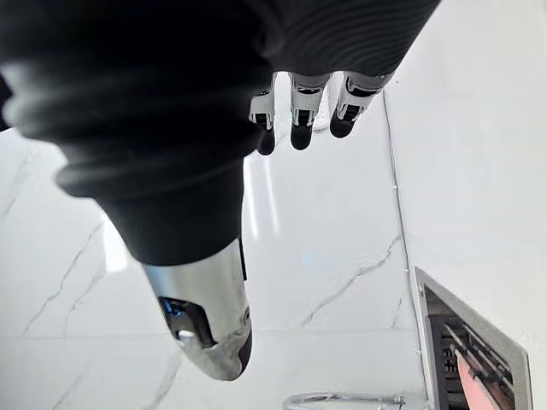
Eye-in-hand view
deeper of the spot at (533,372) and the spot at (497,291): the spot at (497,291)
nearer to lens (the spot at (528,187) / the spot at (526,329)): the spot at (528,187)
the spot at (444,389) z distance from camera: 477 mm
